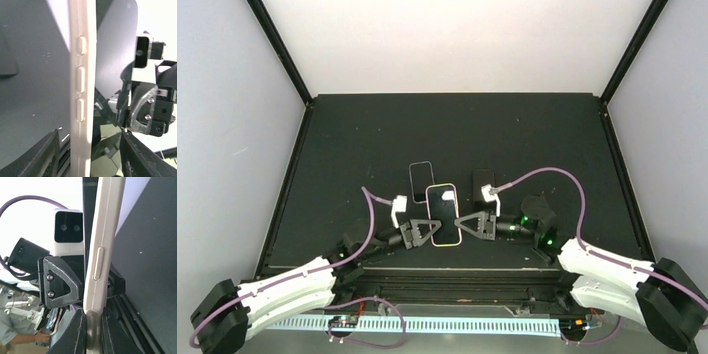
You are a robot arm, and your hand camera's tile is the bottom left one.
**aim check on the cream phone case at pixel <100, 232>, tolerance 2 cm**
nope

